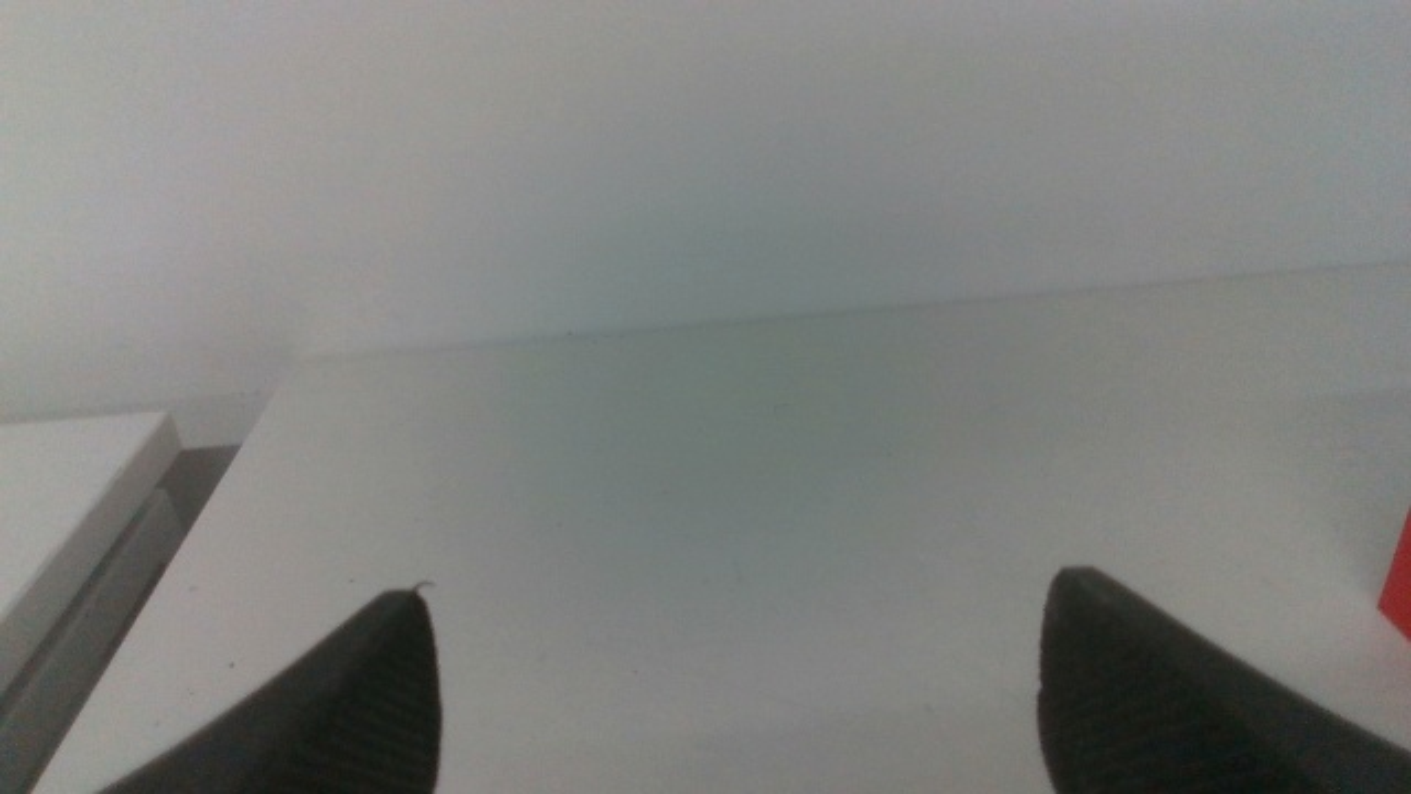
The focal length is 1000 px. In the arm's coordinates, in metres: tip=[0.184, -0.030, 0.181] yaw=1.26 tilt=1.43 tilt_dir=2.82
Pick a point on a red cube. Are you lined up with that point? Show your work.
Red cube: at (1401, 578)
Going straight down, the gripper lands: below the image
Error right in the image ≈ 0.249 m
Error up in the image ≈ 0.195 m
Image right, in the arm's axes = (cos(yaw), sin(yaw)) = (cos(1.26), sin(1.26)) = (0.306, 0.952)
Image up, in the arm's axes = (-sin(yaw), cos(yaw)) = (-0.952, 0.306)
Move = error right × image right + error up × image up = 0.249 × (0.306, 0.952) + 0.195 × (-0.952, 0.306) = (-0.109, 0.297) m
Goal = tip + move = (0.184, -0.030) + (-0.109, 0.297) = (0.075, 0.267) m
Distance to move = √((-0.109)² + 0.297²) = 0.316 m
Lined up (within 0.02 m)? 0.316 ≥ 0.02, so no
